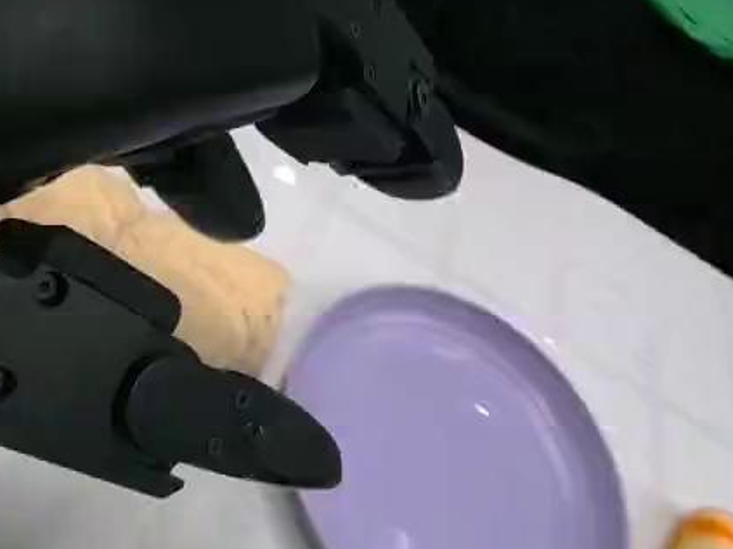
Distance, the plate near (461, 494) to the towel near (186, 265)? -> 18.3 cm
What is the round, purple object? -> A plate
For this image, determine the depth of the spot at (240, 297). -> 30.2 cm
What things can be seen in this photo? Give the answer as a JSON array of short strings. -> ["black robot fingers", "round purple plate", "tan cloth-like item", "white surface with faint grid lines", "orange and white object at the edge", "green object in the corner", "black area in the background"]
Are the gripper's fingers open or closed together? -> The gripper's fingers are open, with a gap between them.
